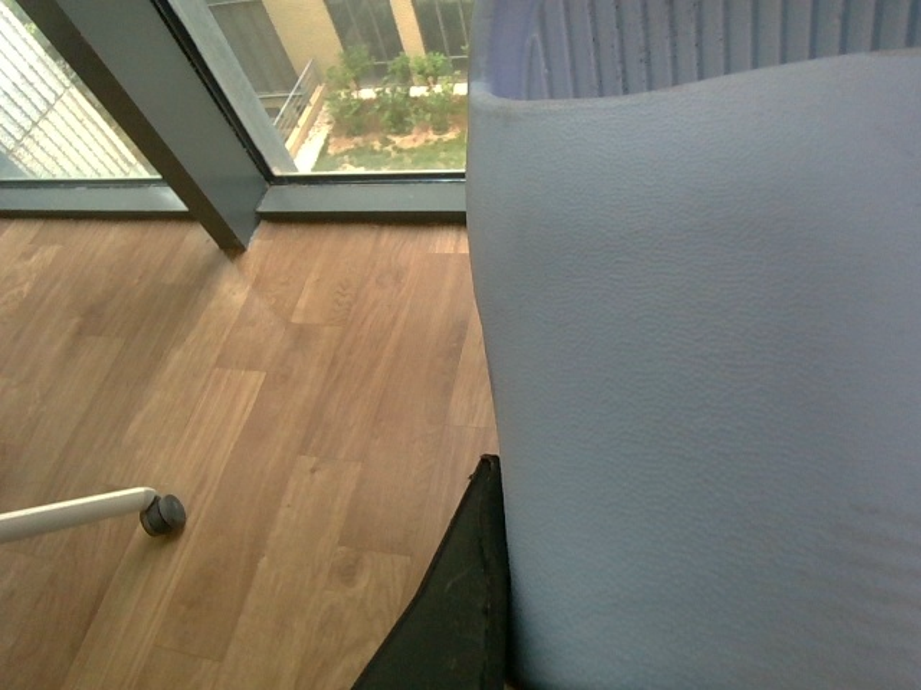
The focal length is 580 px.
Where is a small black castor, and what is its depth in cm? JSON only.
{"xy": [164, 516], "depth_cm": 75.8}
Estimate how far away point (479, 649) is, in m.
0.060
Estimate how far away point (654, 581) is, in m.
0.068
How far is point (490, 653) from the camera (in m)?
0.060
